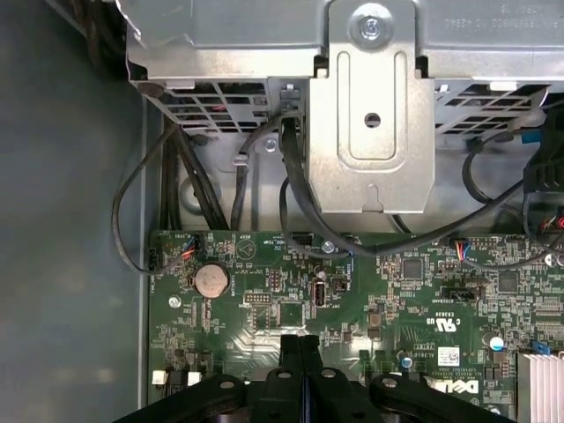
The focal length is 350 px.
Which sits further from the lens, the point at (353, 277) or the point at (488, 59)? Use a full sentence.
For the point at (488, 59) versus the point at (353, 277), the deeper object is the point at (353, 277).

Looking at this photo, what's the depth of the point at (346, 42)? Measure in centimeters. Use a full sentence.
The distance from the camera to the point at (346, 42) is 13.5 centimeters.

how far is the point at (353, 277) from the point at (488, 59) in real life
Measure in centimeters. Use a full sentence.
From the point at (488, 59) to the point at (353, 277) it is 13.1 centimeters.

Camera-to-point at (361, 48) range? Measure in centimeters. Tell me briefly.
The depth of the point at (361, 48) is 13.5 centimeters.

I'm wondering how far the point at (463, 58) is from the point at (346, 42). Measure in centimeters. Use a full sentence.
The actual distance between the point at (346, 42) and the point at (463, 58) is close to 4.7 centimeters.

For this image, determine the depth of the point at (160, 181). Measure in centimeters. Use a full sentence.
From the look of it, the point at (160, 181) is 23.3 centimeters from the camera.

